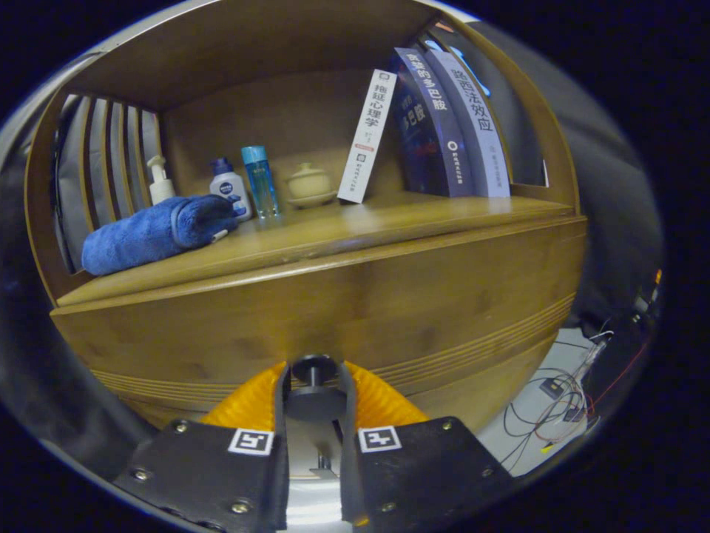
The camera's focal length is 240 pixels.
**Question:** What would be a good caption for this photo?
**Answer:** A gripper in front of a wooden shelf holding a towel, bottles, a lidded pot and books.

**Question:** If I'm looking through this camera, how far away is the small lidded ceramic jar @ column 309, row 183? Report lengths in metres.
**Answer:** About 0.341 meters

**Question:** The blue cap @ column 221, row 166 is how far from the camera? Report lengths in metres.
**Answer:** About 0.339 meters

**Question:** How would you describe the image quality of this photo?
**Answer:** It is a wide fisheye view with curved distortion and dark corners, slightly soft but clear enough to make out the main objects.

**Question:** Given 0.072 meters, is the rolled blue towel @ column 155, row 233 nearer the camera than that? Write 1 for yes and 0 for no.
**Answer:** 0

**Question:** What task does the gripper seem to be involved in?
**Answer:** It seems to be facing a wooden shelf, perhaps to pick up or arrange the items on it, though it isn't holding any of them yet.

